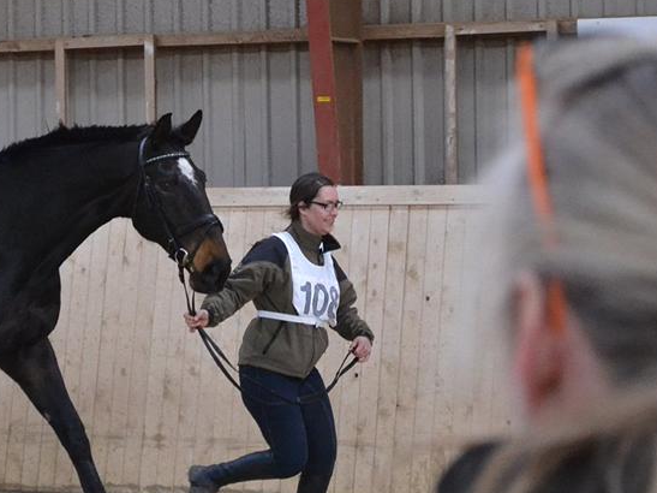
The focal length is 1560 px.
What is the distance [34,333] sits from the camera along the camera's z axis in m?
7.54

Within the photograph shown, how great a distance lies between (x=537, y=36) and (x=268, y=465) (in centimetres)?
587

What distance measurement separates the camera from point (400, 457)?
9.16 meters

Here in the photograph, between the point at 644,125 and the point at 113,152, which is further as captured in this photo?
the point at 113,152

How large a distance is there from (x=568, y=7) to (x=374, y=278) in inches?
143

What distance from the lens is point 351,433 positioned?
9.19m

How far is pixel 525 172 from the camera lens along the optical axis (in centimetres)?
102

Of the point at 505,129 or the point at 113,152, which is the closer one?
the point at 505,129

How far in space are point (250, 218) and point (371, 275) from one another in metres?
0.85

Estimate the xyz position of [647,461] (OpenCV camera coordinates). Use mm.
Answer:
(193, 130, 977)

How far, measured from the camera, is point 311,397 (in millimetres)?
7282

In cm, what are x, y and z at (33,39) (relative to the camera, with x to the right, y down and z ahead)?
(-246, -172, 1281)

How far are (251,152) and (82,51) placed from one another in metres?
1.65

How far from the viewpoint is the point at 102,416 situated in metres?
9.52

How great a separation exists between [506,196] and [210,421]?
8.41 m

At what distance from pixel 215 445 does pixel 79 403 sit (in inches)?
36.5

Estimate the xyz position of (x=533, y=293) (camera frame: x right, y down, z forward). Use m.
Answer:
(0.13, 0.03, 1.00)

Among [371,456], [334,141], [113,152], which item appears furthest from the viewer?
[334,141]

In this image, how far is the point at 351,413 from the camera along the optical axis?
30.2 feet

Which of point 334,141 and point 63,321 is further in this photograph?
point 334,141

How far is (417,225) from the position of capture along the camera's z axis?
9326mm

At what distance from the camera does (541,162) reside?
1004 millimetres

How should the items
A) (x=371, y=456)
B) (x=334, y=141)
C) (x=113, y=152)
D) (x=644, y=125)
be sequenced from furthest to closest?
(x=334, y=141) → (x=371, y=456) → (x=113, y=152) → (x=644, y=125)
